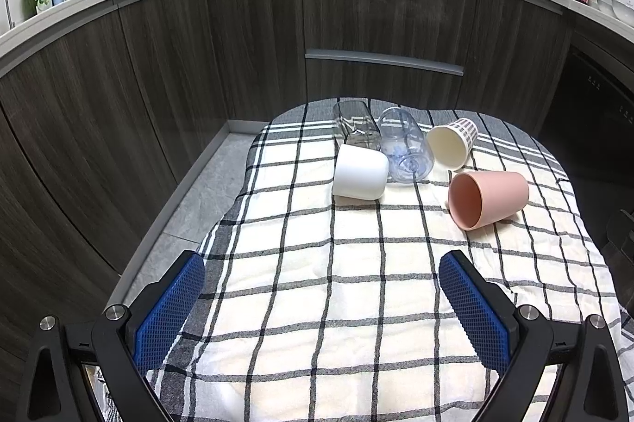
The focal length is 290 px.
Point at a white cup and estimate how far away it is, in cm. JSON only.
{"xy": [362, 170], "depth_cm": 33.6}
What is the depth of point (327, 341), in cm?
23.7
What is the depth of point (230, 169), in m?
1.134
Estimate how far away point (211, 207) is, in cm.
98.6
